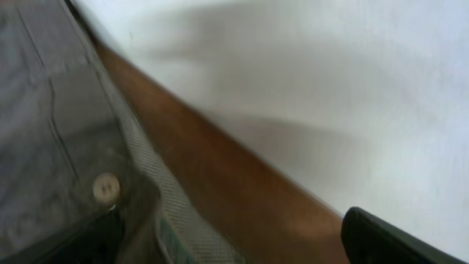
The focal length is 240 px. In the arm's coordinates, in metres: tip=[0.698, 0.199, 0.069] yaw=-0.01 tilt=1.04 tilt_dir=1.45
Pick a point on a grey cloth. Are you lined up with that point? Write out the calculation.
Grey cloth: at (62, 145)
Spot straight below the gripper: (211, 246)
Offset right in the image ~ -0.109 m
Offset up in the image ~ 0.060 m
Image right, in the arm's axes = (cos(yaw), sin(yaw)) = (cos(-0.01), sin(-0.01)) = (1.000, -0.010)
Image up, in the arm's axes = (-sin(yaw), cos(yaw)) = (0.010, 1.000)
Move = offset right * image right + offset up * image up = -0.109 * (1.000, -0.010) + 0.060 * (0.010, 1.000) = (-0.108, 0.061) m
Target = tip + move = (0.698, 0.199) + (-0.108, 0.061) = (0.590, 0.260) m
Length of the move = sqrt((-0.108)**2 + 0.061**2) = 0.124 m
Lined up (within 0.02 m)? 0.124 >= 0.02, so no
